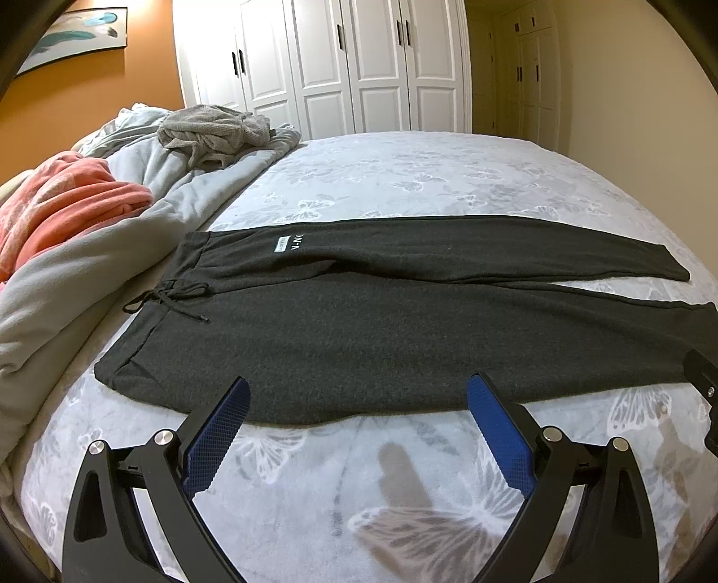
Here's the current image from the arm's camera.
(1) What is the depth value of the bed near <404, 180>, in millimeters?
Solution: 573 mm
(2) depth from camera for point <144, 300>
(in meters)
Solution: 0.310 m
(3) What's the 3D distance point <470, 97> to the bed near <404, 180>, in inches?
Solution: 64.5 in
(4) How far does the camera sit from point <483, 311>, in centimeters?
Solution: 24.1 cm
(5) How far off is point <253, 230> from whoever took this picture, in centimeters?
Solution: 42.9 cm
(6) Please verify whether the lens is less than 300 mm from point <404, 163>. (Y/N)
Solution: N
